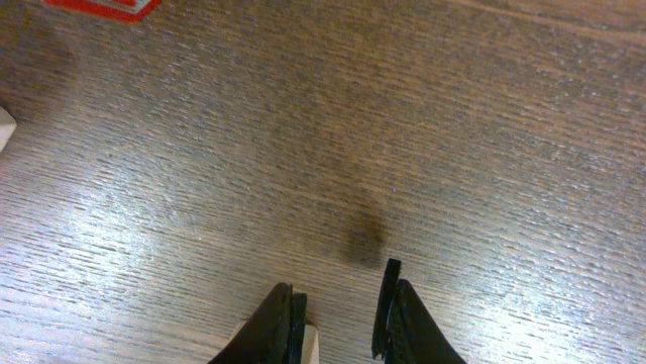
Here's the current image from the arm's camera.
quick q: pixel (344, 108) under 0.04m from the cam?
no

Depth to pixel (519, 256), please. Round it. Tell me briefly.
The camera is 0.10m from pixel (519, 256).

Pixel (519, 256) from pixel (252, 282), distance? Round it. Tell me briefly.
They're about 0.09m apart.

